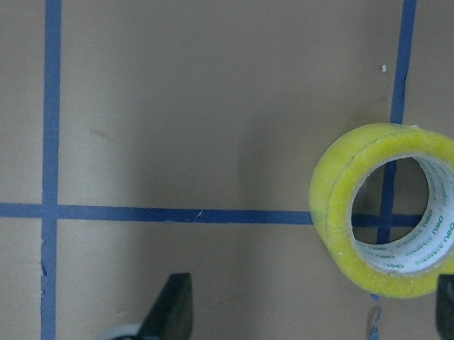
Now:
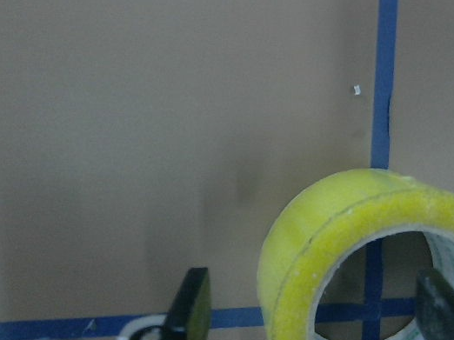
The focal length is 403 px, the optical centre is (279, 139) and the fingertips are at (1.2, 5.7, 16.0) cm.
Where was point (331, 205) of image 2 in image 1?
[365, 138]
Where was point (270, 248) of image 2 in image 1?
[320, 169]
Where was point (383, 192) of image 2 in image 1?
[399, 131]
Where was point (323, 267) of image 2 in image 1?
[359, 175]
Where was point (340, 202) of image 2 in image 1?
[371, 136]
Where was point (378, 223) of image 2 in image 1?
[395, 150]
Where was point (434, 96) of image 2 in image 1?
[437, 76]
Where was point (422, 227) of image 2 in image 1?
[422, 155]
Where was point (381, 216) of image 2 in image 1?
[397, 145]
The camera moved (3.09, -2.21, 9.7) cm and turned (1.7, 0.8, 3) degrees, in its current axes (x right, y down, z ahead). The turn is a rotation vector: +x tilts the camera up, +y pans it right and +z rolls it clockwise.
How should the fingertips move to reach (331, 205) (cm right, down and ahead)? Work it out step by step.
Same point in image 1: (365, 138)
Lens distortion: small
With the camera's turn undone = (365, 138) rotated by (-1.7, -0.8, -3) degrees = (359, 146)
Parallax in y = 146 - 205 = -59 px
Pixels from centre = 146 - 139 = 7 px
Depth = (focal length * move down - pixels from centre * move ahead) / parallax = (403 * (-2.21) - 7 * 9.7) / (-59) = (-890.63 - 67.9) / (-59) = -958.53 / (-59) = 16.2 cm
Right of the camera = (x - centre x) * depth / focal length = (331 - 279) * 16.2 / 403 = 2.1 cm
Down from the camera = (y - centre y) * depth / focal length = (205 - 139) * 16.2 / 403 = 2.7 cm
From the fingertips = (right, down, depth) - fingertips = (2.1, 2.7, 16.2) - (1.2, 5.7, 16.0) = (0.9, -3.0, 0.2) cm
If I closed now, would that point be between the fingertips? no
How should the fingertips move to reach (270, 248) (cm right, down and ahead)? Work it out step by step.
Same point in image 1: (320, 169)
Lens distortion: small
With the camera's turn undone = (320, 169) rotated by (-1.7, -0.8, -3) degrees = (316, 179)
Parallax in y = 179 - 248 = -69 px
Pixels from centre = 179 - 139 = 40 px
Depth = (focal length * move down - pixels from centre * move ahead) / parallax = (403 * (-2.21) - 40 * 9.7) / (-69) = (-890.63 - 388) / (-69) = -1278.63 / (-69) = 18.5 cm
Right of the camera = (x - centre x) * depth / focal length = (270 - 279) * 18.5 / 403 = -0.4 cm
Down from the camera = (y - centre y) * depth / focal length = (248 - 139) * 18.5 / 403 = 5.0 cm
From the fingertips = (right, down, depth) - fingertips = (-0.4, 5.0, 18.5) - (1.2, 5.7, 16.0) = (-1.6, -0.7, 2.5) cm
If I closed now, would that point be between the fingertips? no
